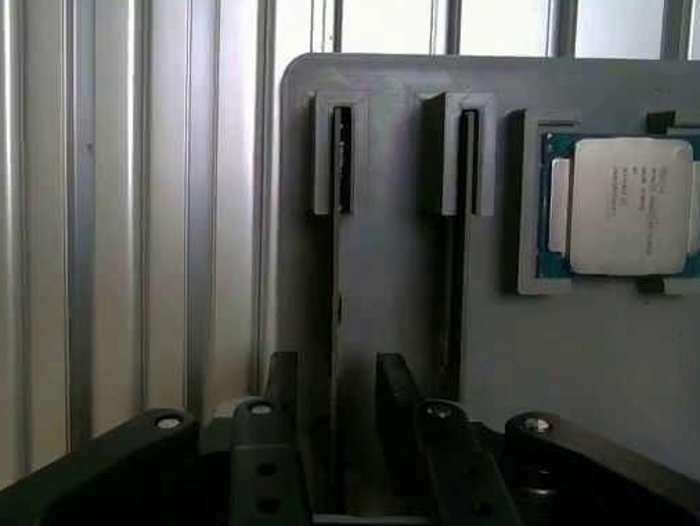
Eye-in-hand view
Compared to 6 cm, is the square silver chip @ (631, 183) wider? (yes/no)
no

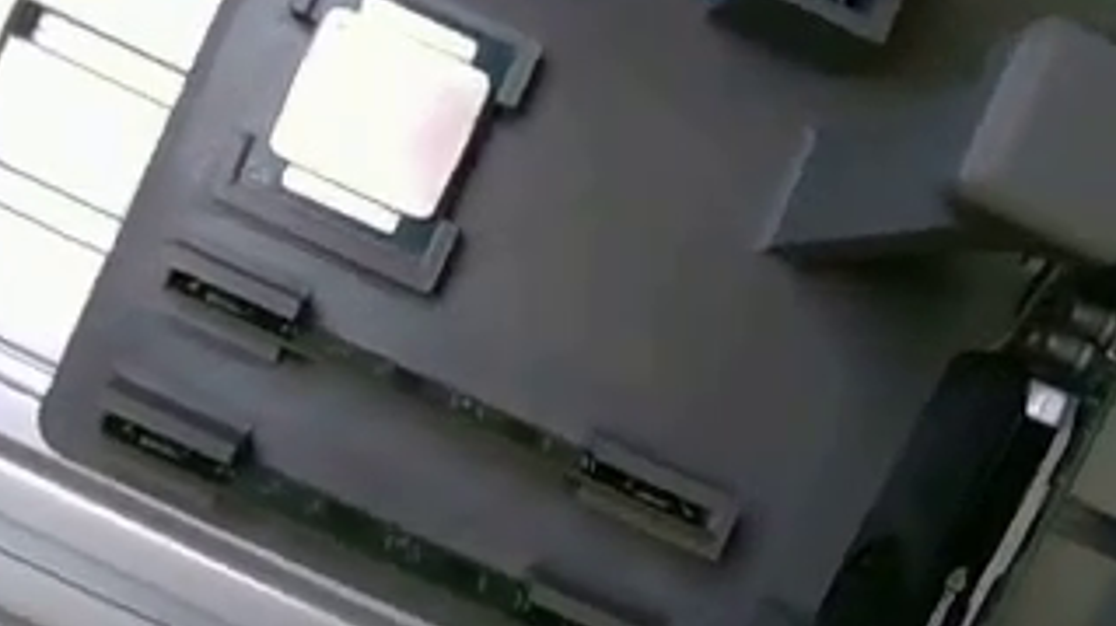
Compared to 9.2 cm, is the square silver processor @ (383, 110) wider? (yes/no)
no

